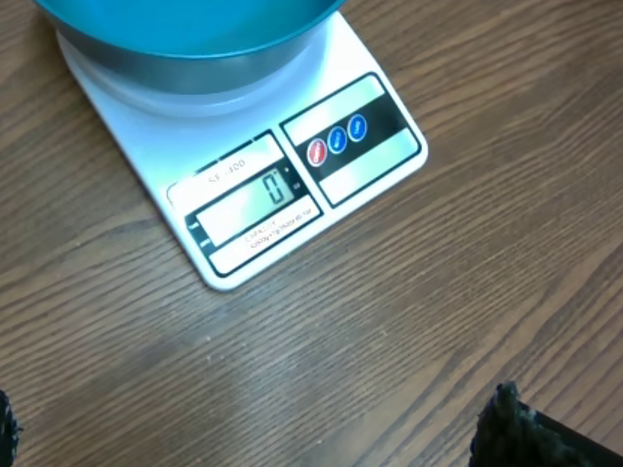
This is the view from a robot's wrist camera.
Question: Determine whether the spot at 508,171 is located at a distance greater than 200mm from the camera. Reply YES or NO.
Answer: YES

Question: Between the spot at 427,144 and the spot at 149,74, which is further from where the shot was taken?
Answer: spot at 427,144

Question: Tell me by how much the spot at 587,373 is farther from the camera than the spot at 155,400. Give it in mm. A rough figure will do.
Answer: 57

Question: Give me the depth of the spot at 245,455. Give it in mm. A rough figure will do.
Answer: 246

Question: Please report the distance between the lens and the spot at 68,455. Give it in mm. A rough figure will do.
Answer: 226

